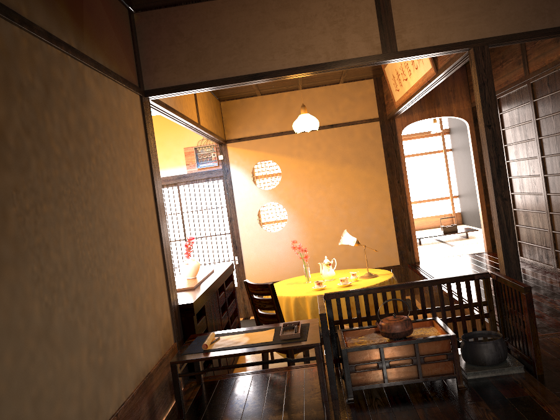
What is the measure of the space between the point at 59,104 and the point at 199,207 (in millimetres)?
7202

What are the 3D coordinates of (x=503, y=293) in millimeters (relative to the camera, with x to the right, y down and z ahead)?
(1415, 532, 3510)

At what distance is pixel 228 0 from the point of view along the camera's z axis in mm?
3727

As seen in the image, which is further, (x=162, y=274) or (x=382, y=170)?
(x=382, y=170)

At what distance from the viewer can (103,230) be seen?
8.96 ft

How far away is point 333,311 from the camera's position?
16.4 ft

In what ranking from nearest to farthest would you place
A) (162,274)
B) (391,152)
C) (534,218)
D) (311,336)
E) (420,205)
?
(311,336), (162,274), (534,218), (391,152), (420,205)

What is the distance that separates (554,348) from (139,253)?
2.64 meters

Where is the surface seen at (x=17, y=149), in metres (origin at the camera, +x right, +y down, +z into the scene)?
(-0.96, -0.22, 2.00)

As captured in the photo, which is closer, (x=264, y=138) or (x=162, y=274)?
(x=162, y=274)

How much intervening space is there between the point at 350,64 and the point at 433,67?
49.5 inches

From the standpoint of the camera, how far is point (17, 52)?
2089 millimetres

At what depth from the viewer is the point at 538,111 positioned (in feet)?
18.1

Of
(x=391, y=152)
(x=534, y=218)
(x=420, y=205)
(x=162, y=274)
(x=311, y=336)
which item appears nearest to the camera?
(x=311, y=336)

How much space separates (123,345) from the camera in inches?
110

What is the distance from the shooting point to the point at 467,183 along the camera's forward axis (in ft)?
35.7

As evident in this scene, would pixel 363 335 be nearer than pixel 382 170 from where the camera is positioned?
Yes

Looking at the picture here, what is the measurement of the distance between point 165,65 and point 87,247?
1720mm

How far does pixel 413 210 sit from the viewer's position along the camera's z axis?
52.2ft

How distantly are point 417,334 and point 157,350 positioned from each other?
157cm

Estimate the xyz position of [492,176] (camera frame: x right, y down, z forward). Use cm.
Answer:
(142, -23, 368)

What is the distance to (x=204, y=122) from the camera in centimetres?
615

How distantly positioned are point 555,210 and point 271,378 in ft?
11.5
